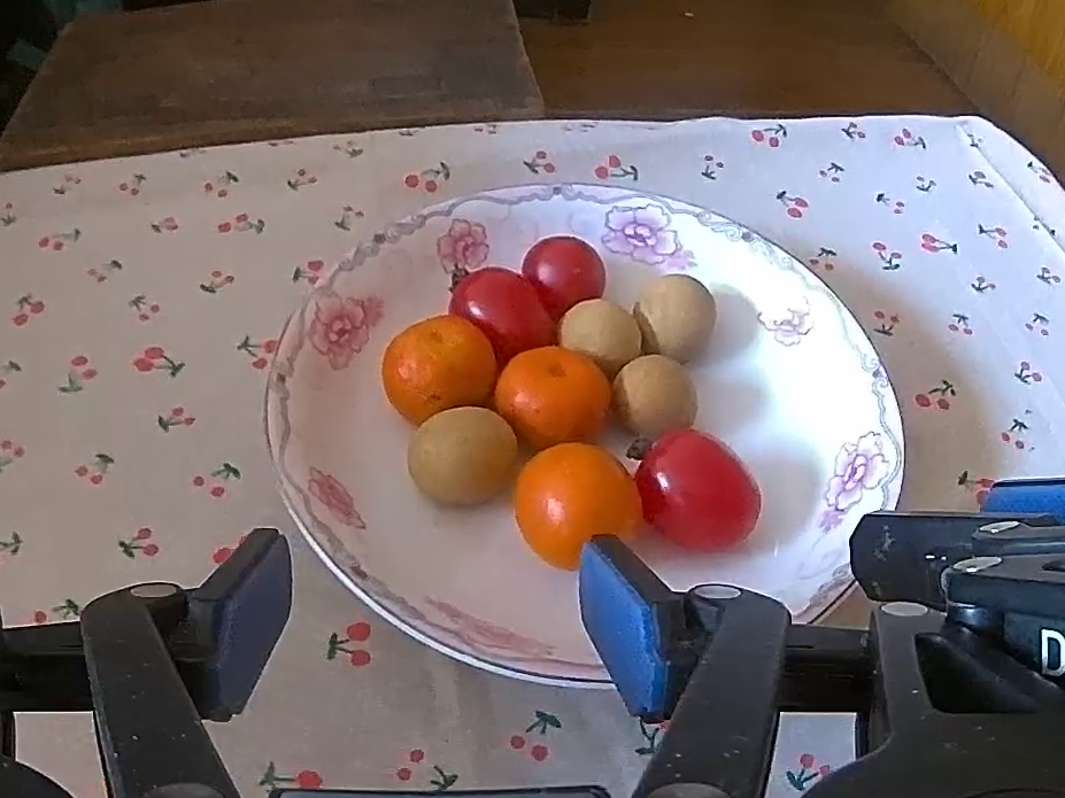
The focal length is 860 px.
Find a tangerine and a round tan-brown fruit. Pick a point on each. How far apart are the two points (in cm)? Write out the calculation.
Tangerine: pixel (440, 362), depth ≈ 24.6 cm
Round tan-brown fruit: pixel (458, 456), depth ≈ 23.1 cm
Gap in the image plane ≈ 2.6 cm
Depth gap = 24.6 - 23.1 = 1.5 cm
Distance = √(gap in the image plane² + depth gap²) = √(2.6² + 1.5²) = 3.0 cm
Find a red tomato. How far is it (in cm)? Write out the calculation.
Position in the image: (702, 497)
Opposite edges: (667, 536), (729, 449)
Size in pixels = √((729 - 667)² + (536 - 449)²) = 107 px
True size ≈ 2.9 cm
Distance = focal length × true size / size in pixels = 860 × 2.9 / 107 = 23.3 cm
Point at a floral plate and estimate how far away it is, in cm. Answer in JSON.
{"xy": [797, 393], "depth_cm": 26.1}
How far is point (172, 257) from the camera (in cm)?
33.3
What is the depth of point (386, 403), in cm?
26.5
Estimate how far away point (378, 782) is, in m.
0.196
